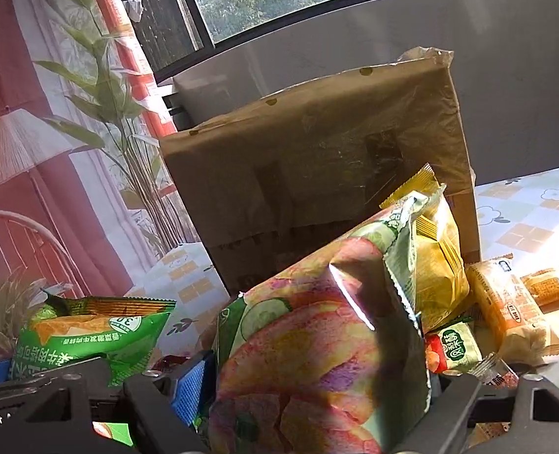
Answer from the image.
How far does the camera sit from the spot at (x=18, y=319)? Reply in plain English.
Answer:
Roughly 484mm.
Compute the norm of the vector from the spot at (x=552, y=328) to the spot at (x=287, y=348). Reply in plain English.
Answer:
Just about 264mm.
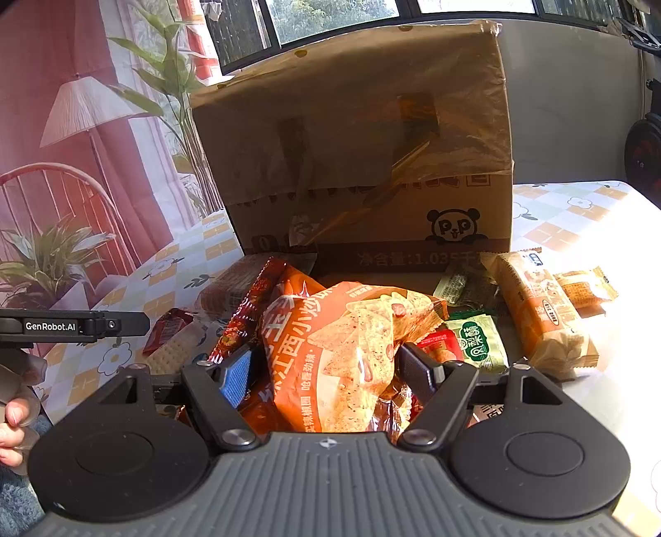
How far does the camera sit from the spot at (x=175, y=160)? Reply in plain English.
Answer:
Roughly 653mm.
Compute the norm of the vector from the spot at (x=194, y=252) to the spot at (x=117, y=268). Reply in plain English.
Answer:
Just about 196mm.
